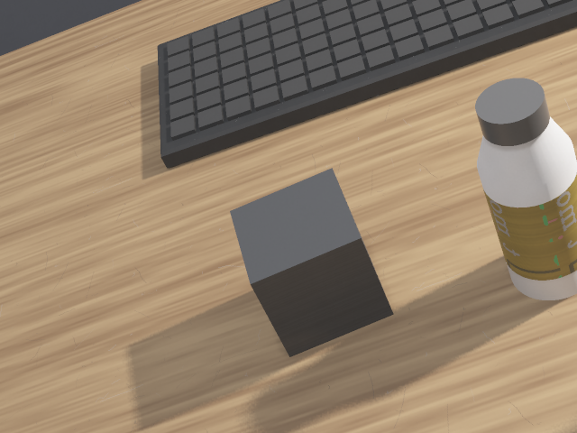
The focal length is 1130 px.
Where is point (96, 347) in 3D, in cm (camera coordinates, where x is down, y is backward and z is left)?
(7.3, -62.6, 10.7)

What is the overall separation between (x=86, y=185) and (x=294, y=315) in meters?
0.239

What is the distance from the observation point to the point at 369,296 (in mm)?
558

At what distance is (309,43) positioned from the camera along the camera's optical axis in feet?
2.417

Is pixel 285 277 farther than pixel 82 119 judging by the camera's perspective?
No

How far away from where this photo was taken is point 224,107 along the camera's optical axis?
723 mm

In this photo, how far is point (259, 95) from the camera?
71.5cm

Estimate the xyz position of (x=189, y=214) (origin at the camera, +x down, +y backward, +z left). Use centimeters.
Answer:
(-0.1, -68.2, 6.0)

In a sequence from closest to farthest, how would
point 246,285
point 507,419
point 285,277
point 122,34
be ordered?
point 507,419
point 285,277
point 246,285
point 122,34

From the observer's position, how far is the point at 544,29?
0.679 metres

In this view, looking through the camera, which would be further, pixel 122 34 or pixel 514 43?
pixel 122 34

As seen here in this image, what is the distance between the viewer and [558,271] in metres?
0.527

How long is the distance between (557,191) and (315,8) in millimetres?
315

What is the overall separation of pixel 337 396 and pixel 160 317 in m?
0.128

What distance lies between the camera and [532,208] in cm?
50.0

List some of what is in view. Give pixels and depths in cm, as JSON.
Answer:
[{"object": "block", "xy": [309, 263], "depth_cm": 53.6}]

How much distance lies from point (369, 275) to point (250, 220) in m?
0.067

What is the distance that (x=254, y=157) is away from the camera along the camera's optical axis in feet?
2.295
